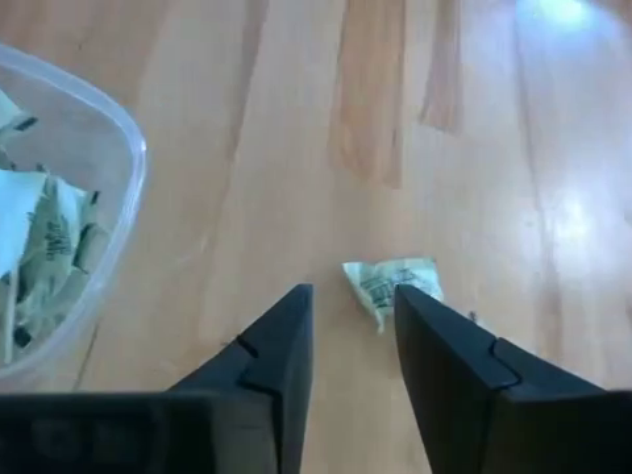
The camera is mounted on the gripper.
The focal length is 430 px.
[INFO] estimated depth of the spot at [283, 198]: 198 mm
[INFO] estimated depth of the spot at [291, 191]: 201 mm
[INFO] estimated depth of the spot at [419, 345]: 87 mm
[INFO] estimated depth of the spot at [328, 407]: 174 mm
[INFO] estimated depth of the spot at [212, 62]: 208 mm
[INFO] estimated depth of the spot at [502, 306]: 227 mm
